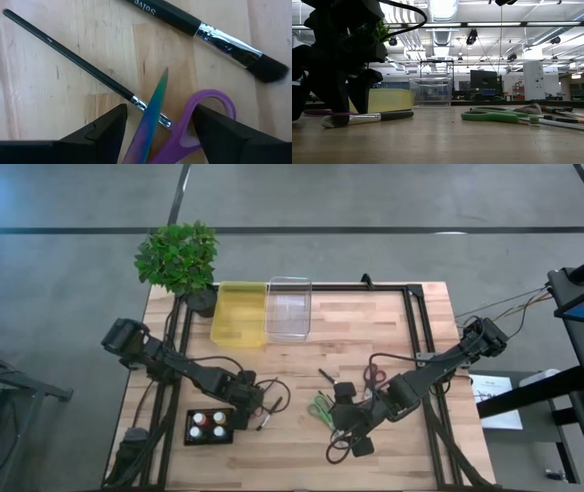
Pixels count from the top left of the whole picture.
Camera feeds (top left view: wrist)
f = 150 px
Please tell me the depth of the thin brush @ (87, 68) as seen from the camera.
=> It's roughly 10 cm from the lens.
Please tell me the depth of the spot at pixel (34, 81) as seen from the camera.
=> It's roughly 10 cm from the lens.
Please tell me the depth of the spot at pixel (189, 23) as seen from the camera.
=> It's roughly 10 cm from the lens.
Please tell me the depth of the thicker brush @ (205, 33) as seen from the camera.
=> It's roughly 10 cm from the lens.
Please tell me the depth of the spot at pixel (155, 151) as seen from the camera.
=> It's roughly 10 cm from the lens.
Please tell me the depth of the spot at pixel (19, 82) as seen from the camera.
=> It's roughly 10 cm from the lens.
